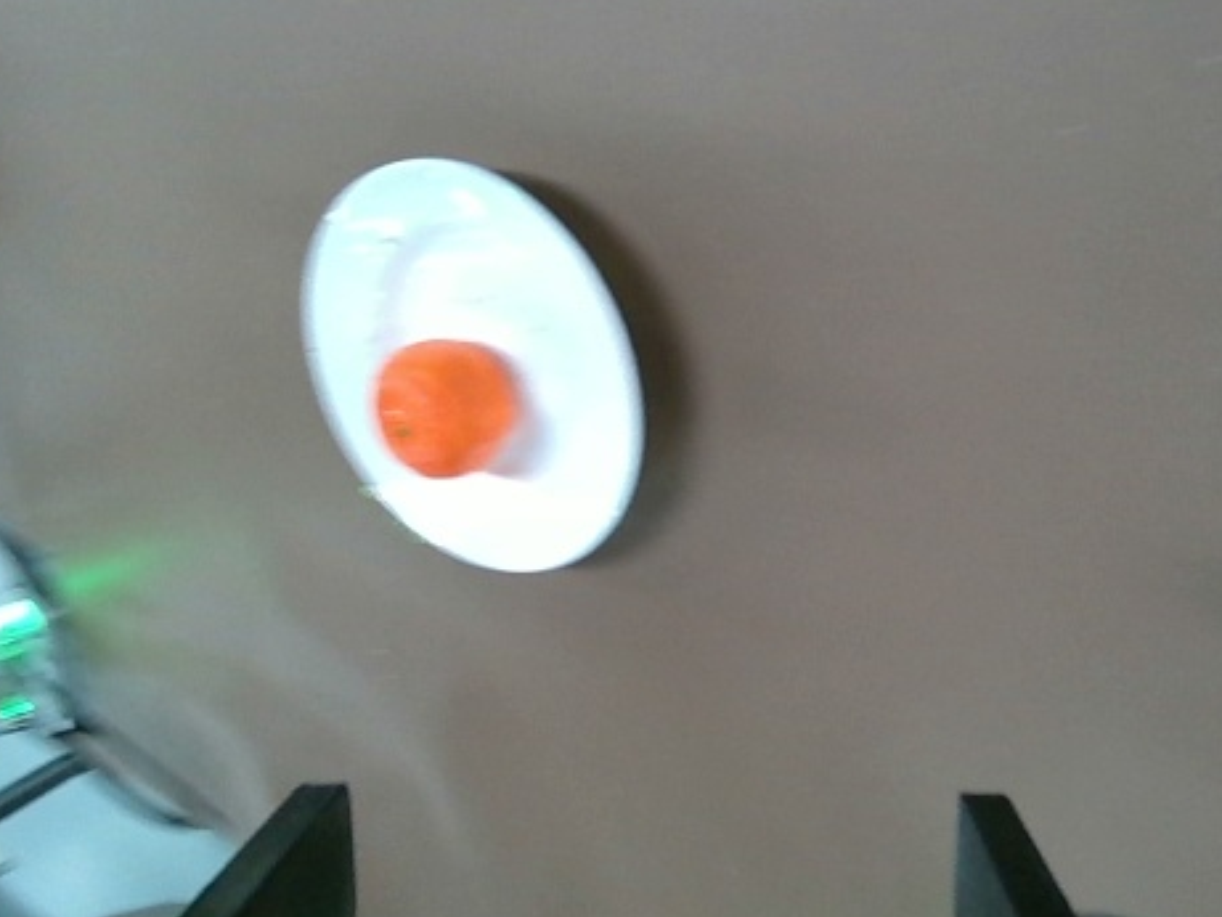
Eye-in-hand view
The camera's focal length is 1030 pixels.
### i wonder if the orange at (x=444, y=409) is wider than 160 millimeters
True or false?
false

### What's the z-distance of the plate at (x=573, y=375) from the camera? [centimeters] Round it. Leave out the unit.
53

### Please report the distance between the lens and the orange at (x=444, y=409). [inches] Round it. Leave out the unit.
21

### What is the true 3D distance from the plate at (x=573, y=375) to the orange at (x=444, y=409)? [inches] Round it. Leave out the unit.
3

